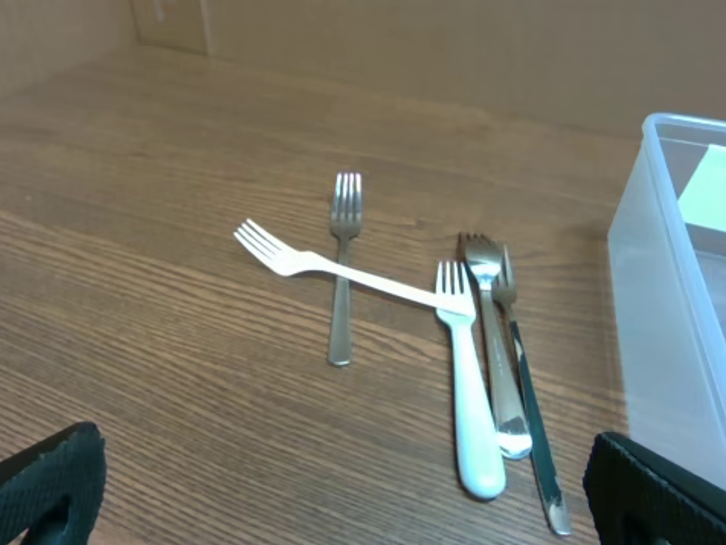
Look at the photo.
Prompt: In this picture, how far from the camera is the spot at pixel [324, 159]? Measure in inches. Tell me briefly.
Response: The camera sees the spot at pixel [324, 159] at a depth of 18.5 inches.

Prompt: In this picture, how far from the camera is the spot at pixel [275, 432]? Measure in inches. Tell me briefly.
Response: The camera sees the spot at pixel [275, 432] at a depth of 10.0 inches.

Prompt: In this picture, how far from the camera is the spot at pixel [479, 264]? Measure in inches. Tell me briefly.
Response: The camera sees the spot at pixel [479, 264] at a depth of 14.0 inches.

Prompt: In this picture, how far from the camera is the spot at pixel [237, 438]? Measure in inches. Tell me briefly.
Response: The camera sees the spot at pixel [237, 438] at a depth of 9.9 inches.

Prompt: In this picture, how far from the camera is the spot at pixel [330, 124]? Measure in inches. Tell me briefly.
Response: The camera sees the spot at pixel [330, 124] at a depth of 20.8 inches.

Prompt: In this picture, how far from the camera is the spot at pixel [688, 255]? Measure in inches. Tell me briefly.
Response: The camera sees the spot at pixel [688, 255] at a depth of 9.0 inches.

